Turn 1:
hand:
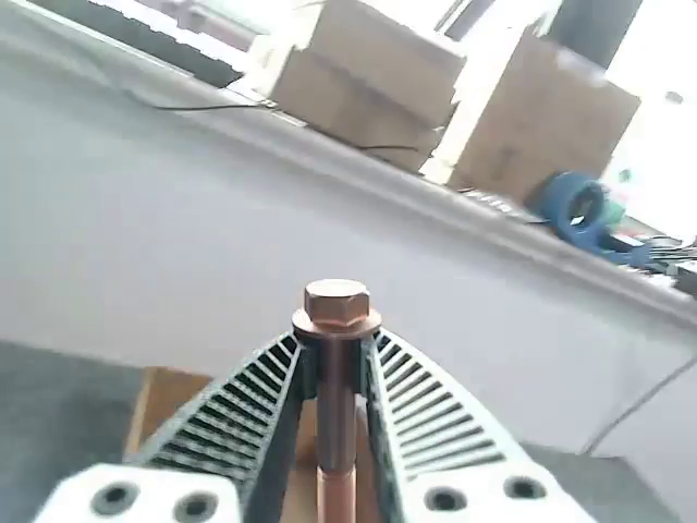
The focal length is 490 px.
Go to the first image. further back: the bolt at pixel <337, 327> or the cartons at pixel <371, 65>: The cartons.
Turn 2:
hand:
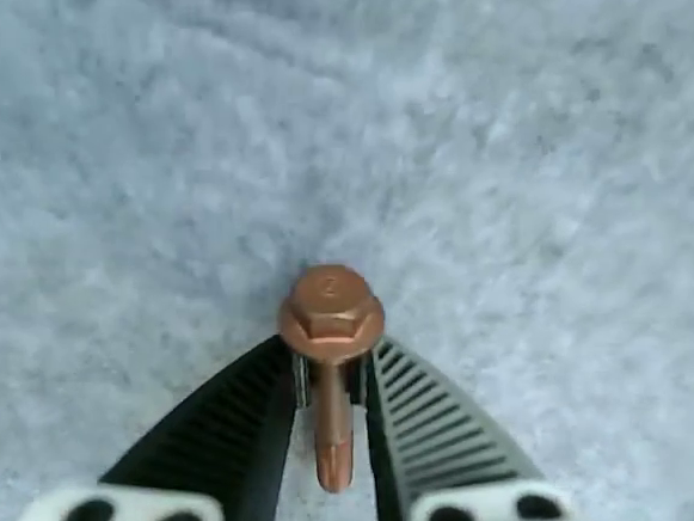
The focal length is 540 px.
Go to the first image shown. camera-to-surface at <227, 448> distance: 8.5 cm.
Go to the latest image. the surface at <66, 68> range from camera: 8.8 cm.
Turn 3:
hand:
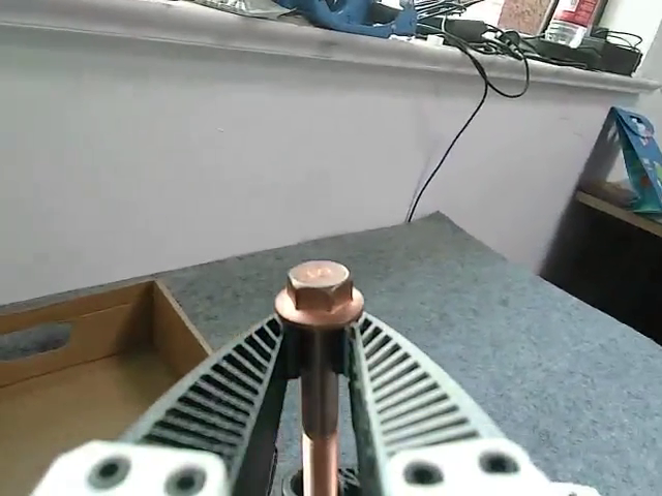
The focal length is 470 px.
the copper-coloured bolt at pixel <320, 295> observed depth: 11.3 cm.
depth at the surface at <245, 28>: 44.3 cm.
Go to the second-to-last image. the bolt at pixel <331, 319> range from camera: 9.6 cm.
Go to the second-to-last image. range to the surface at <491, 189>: 10.3 cm.
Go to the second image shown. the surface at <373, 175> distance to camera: 10.1 cm.
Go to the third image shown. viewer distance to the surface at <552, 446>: 40.7 cm.
